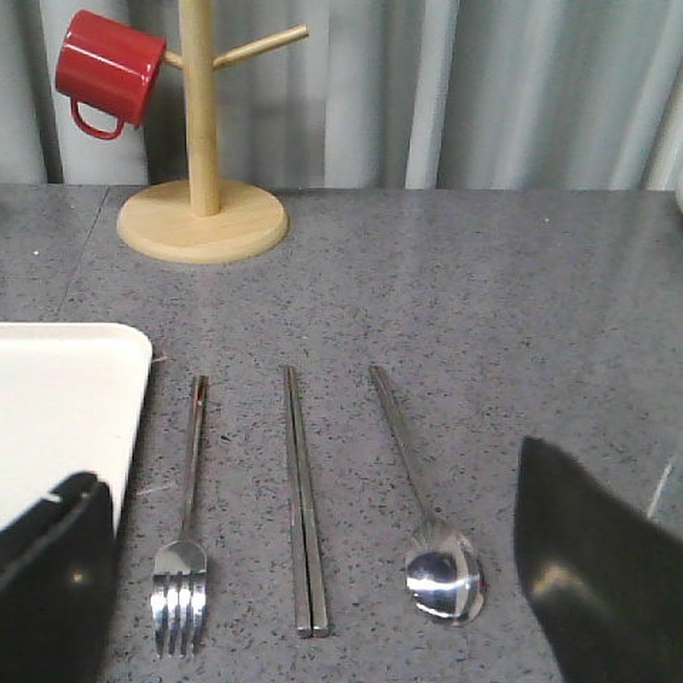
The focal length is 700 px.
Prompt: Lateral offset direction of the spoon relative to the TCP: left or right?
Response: right

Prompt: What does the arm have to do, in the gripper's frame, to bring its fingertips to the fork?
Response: 2.4 in left, 5.8 in down and 6.3 in forward

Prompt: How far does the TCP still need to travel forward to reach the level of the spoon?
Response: around 6.7 in

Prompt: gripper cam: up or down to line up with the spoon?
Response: down

